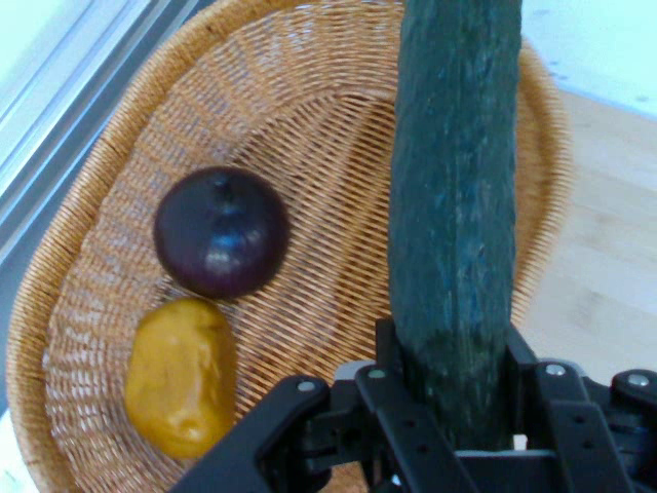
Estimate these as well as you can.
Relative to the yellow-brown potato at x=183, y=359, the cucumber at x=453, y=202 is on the right in the image.
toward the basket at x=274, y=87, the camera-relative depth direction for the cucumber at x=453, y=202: farther
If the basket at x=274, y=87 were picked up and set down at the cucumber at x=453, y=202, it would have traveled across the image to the right.
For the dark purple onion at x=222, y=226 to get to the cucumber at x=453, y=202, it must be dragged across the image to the right.
